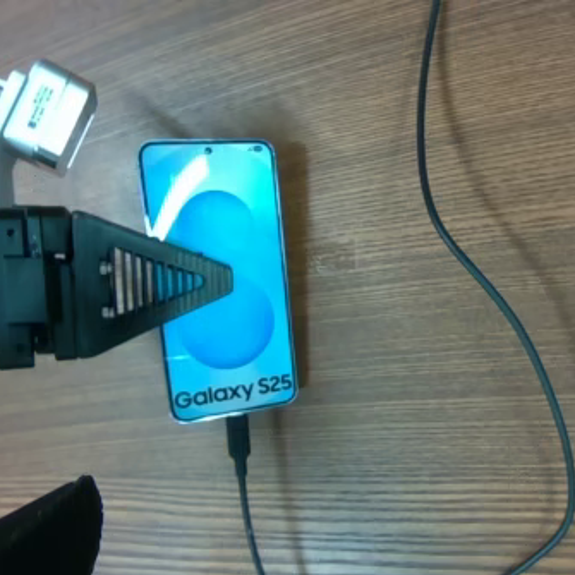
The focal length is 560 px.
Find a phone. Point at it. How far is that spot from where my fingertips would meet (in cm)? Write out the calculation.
Where the fingertips would meet: at (367, 511), depth ~ 9.5 cm
Phone: at (211, 205), depth ~ 29.2 cm
Ahead = object depth - fingertip depth = 29.2 - 9.5 = 19.7 cm
Right of the fingertips ~ -8.2 cm
Down from the fingertips ~ -8.8 cm
Straight-line distance = sqrt(ahead**2 + right**2 + down**2) = sqrt(19.7**2 + (-8.2)**2 + (-8.8)**2) = 23.1 cm
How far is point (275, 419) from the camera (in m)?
0.33
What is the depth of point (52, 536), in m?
0.08
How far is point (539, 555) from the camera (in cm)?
28.7
